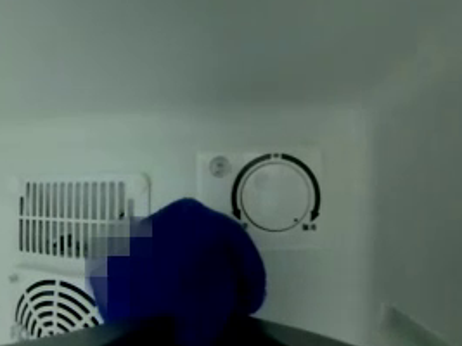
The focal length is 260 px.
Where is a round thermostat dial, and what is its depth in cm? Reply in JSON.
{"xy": [274, 196], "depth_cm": 13.0}
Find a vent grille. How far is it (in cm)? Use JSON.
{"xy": [63, 215], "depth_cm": 14.8}
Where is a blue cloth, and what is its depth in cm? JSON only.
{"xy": [189, 267], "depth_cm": 9.1}
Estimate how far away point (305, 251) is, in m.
0.13
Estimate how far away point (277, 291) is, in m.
0.13
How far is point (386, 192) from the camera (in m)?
0.11
